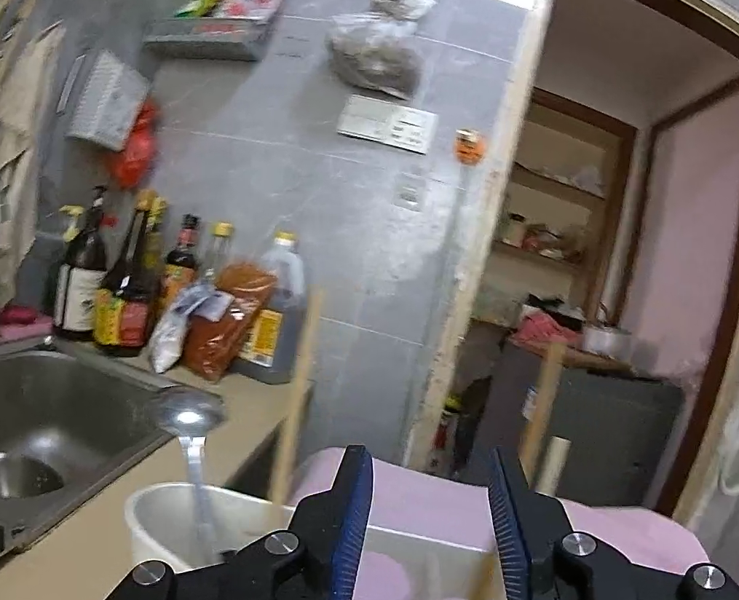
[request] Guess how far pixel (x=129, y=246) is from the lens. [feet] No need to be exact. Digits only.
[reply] 2
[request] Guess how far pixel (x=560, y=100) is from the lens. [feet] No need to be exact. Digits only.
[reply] 6
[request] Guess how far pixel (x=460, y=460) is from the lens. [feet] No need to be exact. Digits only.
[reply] 6
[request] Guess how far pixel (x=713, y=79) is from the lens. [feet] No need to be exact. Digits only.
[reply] 4
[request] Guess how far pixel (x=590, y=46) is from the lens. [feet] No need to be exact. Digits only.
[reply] 6
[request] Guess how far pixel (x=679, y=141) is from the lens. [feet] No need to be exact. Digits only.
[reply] 5
